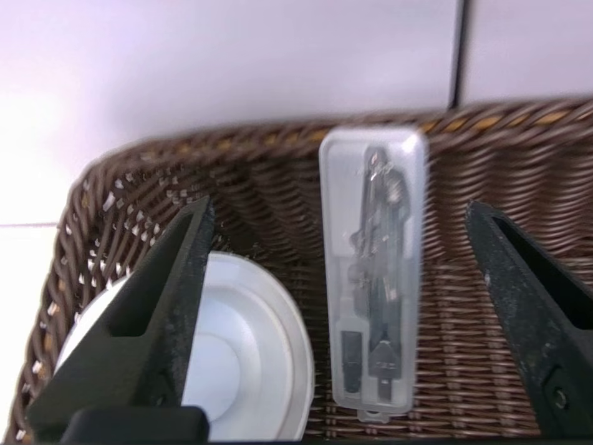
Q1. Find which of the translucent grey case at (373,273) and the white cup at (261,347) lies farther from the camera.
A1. The white cup

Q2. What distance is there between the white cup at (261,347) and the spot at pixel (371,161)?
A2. 10.3 centimetres

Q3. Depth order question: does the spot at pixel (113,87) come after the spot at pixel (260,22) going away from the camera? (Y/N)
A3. Y

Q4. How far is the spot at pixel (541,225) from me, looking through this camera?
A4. 18.9 centimetres

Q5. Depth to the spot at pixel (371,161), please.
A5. 13.5 centimetres

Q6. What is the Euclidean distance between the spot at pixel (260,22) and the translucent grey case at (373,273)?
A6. 9.1 centimetres

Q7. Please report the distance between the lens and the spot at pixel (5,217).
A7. 32.0 centimetres

